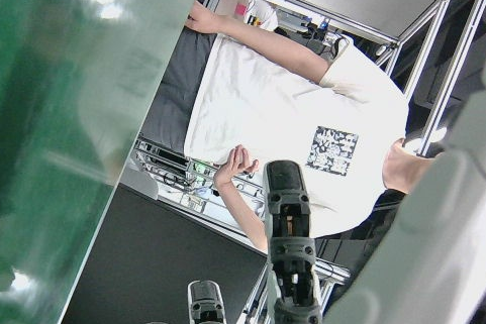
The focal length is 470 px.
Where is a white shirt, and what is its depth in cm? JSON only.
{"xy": [337, 125], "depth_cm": 122.0}
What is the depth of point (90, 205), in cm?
21.8
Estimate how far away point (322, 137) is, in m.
1.230
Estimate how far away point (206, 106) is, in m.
1.337
